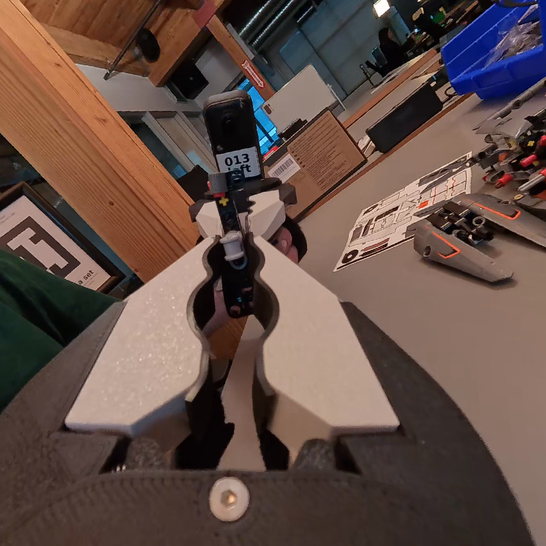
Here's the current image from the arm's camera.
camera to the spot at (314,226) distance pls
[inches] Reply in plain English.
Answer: In this image, the depth of the spot at (314,226) is roughly 25.1 inches.
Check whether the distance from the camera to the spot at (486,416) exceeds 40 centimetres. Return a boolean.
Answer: False
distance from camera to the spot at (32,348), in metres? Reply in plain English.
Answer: The spot at (32,348) has a depth from the camera of 0.312 metres.
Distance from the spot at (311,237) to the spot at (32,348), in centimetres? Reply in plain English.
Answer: The real-world distance between the spot at (32,348) and the spot at (311,237) is approximately 44.9 centimetres.
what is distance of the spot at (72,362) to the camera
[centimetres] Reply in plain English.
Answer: Seen from the camera, the spot at (72,362) lies at a depth of 7.1 centimetres.
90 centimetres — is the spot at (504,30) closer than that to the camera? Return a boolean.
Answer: True
